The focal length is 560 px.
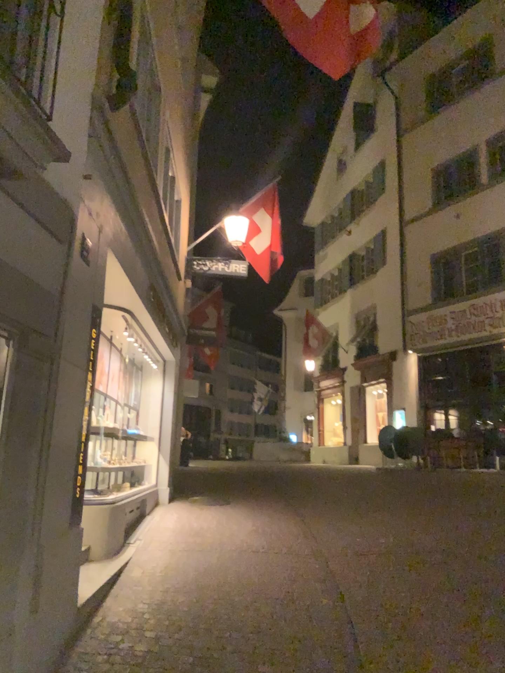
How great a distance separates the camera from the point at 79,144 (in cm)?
330

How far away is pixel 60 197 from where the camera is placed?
3.05 metres

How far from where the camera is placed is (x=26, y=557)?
9.09 feet

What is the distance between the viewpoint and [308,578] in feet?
15.7

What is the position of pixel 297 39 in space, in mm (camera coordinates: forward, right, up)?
(3859, 314, 1991)

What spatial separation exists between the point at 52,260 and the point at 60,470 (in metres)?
1.21

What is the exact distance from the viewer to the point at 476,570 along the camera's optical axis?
4.91 m

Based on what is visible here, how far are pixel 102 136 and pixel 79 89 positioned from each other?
2.27 ft

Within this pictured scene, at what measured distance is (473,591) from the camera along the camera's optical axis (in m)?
4.47

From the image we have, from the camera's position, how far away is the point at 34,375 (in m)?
2.85

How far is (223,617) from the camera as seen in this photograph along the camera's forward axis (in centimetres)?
391

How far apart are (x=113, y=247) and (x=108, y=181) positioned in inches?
24.6

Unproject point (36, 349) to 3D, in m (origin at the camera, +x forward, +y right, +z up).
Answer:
(2.88, -1.10, -0.10)

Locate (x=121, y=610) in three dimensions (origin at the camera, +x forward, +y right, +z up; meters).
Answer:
(3.95, -0.92, -1.97)

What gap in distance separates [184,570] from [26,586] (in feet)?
7.52

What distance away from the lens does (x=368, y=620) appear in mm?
4000
